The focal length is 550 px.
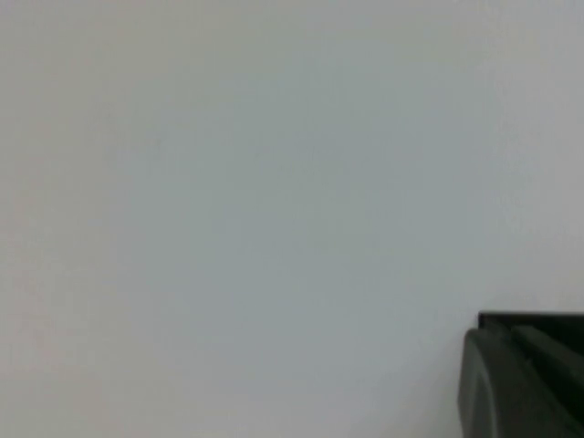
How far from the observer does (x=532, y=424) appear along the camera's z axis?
3.00 inches

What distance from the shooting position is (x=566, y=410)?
0.08 meters

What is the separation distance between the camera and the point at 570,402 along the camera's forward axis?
8.6 centimetres

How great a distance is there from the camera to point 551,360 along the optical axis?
0.311 ft

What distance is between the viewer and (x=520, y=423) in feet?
0.25

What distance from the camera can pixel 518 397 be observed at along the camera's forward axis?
0.273 ft

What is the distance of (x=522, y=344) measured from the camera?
4.01 inches

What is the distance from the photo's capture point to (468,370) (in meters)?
0.11

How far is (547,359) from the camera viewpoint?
9.6 cm
